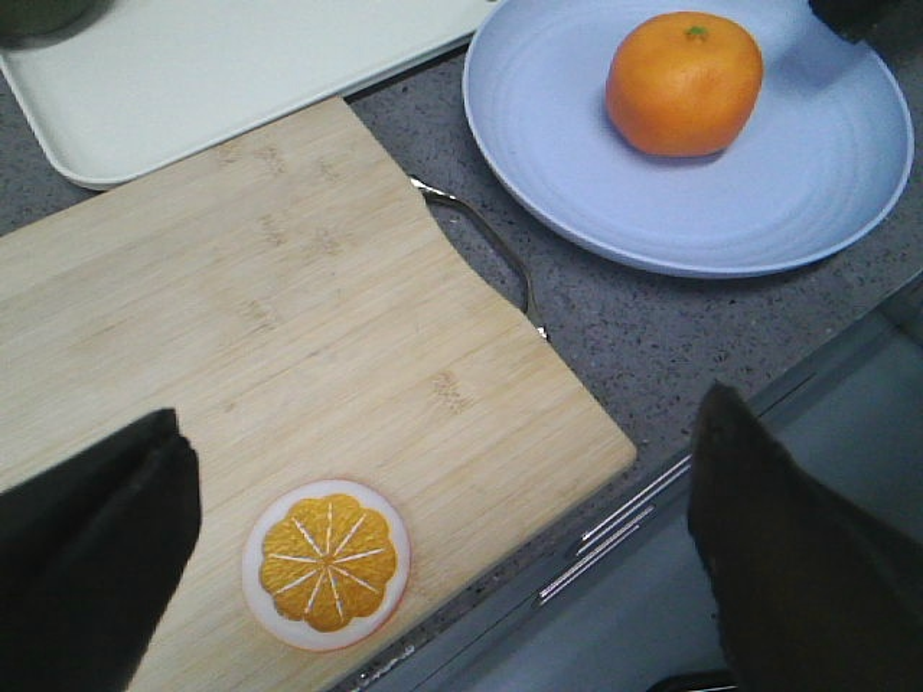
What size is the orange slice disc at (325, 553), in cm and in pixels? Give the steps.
Actual span ~ 5.6 cm
Edge pixels: (325, 480), (325, 649)
Span in the image = 649 - 480 = 169 px
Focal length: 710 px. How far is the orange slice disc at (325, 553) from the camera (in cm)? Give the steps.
Distance from the camera = focal length * actual span / span in the image = 710 * 5.6 / 169 = 23.5 cm
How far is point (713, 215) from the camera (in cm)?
35.5
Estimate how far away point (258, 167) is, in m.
0.346
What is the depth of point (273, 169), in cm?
34.6
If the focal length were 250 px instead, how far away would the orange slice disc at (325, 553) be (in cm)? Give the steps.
Distance from the camera = focal length * actual span / span in the image = 250 * 5.6 / 169 = 8.3 cm
